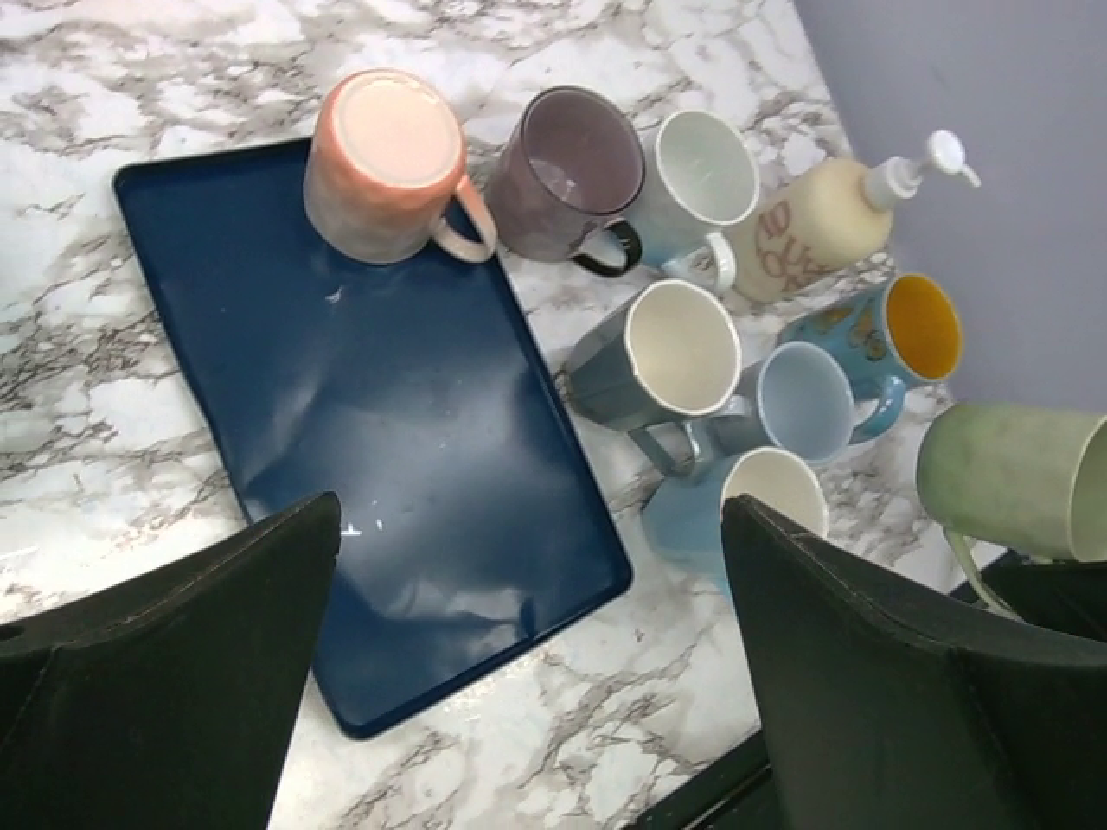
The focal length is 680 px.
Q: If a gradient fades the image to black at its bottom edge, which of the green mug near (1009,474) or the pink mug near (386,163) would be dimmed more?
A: the green mug
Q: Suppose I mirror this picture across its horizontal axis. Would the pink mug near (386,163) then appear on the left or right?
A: left
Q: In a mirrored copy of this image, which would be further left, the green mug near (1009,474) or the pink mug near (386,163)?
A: the green mug
